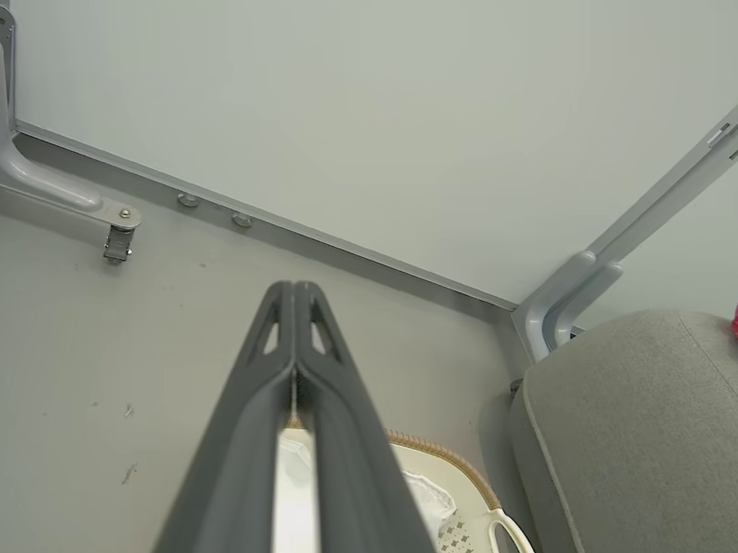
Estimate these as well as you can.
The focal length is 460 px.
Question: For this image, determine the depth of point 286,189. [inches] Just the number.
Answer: 28.4

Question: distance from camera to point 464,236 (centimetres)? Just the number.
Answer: 82.1

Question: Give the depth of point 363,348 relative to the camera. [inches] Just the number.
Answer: 29.7

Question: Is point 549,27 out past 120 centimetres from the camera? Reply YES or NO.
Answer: NO

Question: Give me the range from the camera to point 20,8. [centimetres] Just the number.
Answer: 49.1

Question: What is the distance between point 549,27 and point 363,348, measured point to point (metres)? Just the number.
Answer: 0.511

